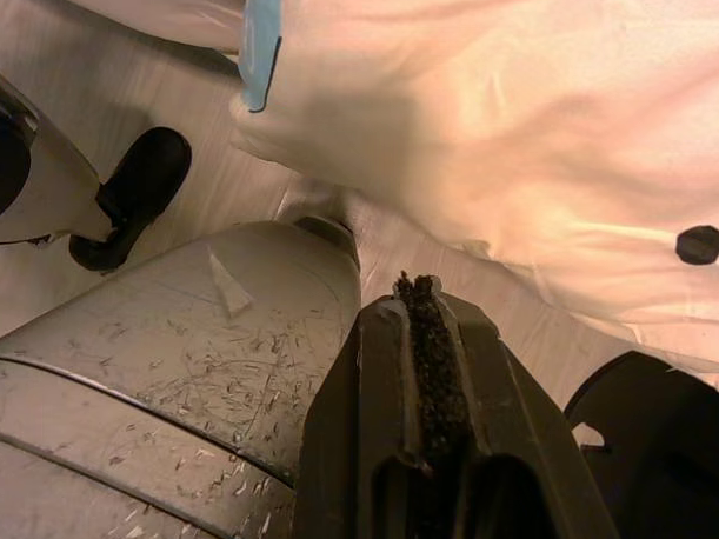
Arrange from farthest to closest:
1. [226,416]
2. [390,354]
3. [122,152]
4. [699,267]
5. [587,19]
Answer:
1. [122,152]
2. [699,267]
3. [587,19]
4. [226,416]
5. [390,354]

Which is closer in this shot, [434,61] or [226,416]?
[226,416]

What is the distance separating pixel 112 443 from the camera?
0.09 m

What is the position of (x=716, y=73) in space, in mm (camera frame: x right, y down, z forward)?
(125, -69, 166)

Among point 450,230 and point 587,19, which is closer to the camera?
point 587,19

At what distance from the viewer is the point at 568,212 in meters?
0.21

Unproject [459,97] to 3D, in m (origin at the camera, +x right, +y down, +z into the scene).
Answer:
(0.039, -0.067, 0.183)

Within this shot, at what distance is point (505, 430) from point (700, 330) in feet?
0.79

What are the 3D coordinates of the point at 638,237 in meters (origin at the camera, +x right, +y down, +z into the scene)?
(0.125, -0.014, 0.211)

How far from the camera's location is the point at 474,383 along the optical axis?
69 millimetres

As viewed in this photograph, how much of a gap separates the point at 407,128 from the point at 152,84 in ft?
1.81

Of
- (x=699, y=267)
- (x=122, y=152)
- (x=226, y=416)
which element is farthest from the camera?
(x=122, y=152)

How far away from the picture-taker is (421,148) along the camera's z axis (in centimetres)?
20.4

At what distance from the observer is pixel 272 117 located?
0.23 m

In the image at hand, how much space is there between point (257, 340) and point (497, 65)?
0.433 feet

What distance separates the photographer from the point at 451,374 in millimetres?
70

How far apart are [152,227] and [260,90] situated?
1.583ft

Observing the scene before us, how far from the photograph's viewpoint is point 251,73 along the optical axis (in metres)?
0.22

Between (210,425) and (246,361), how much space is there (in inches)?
0.75

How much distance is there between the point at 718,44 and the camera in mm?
159

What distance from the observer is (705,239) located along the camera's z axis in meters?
0.20

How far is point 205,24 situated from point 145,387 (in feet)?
1.00

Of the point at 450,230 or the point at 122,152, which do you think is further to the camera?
the point at 122,152
